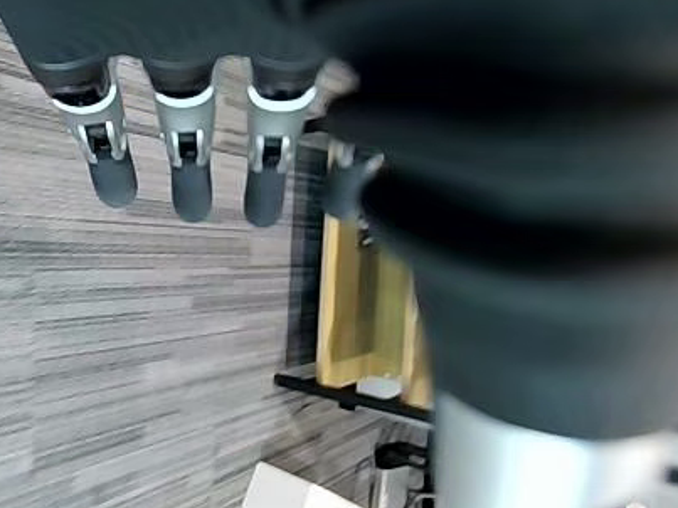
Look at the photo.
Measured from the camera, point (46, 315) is 68.1cm away.
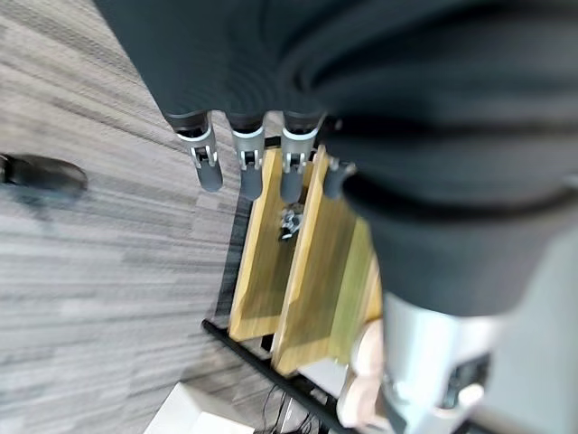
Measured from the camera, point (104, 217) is 61.4cm away.
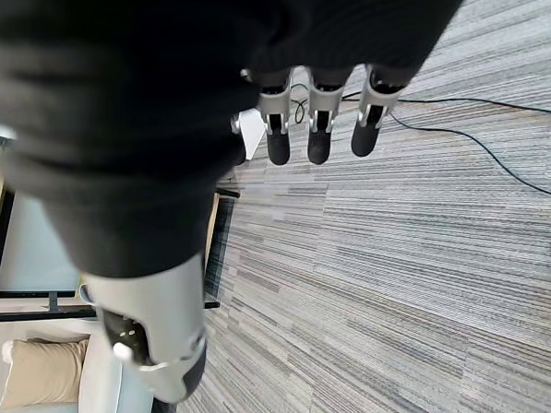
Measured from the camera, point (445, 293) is 63.5cm away.
